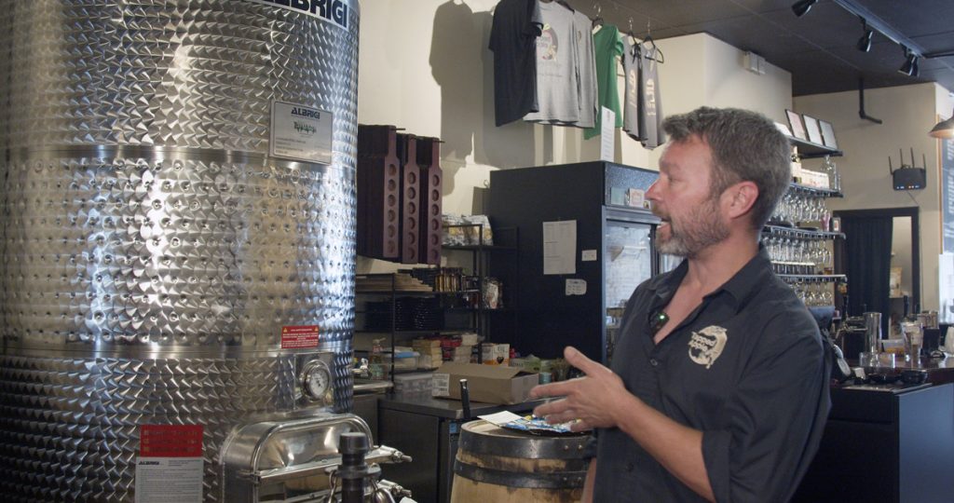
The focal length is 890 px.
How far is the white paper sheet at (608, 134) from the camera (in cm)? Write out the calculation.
Endpoints: (608, 108), (606, 161)
Physical span ≈ 38.3 cm
Span in the image = √((608 − 606)² + (161 − 108)²) = 53 px
Distance = focal length × physical span / span in the image = 890 × 38.3 / 53 = 643.2 cm
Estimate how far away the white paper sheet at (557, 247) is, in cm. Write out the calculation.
Endpoints: (560, 220), (560, 275)
Physical span ≈ 34.6 cm
Span in the image = 275 − 220 = 55 px
Distance = focal length × physical span / span in the image = 890 × 34.6 / 55 = 559.9 cm
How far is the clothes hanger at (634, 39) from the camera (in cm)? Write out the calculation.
Endpoints: (630, 15), (636, 58)
Physical span ≈ 33.1 cm
Span in the image = √((636 − 630)² + (58 − 15)²) = 43 px
Distance = focal length × physical span / span in the image = 890 × 33.1 / 43 = 685.1 cm
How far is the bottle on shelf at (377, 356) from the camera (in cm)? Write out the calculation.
Endpoints: (375, 338), (380, 379)
Physical span ≈ 21.8 cm
Span in the image = √((380 − 375)² + (379 − 338)²) = 41 px
Distance = focal length × physical span / span in the image = 890 × 21.8 / 41 = 473.2 cm
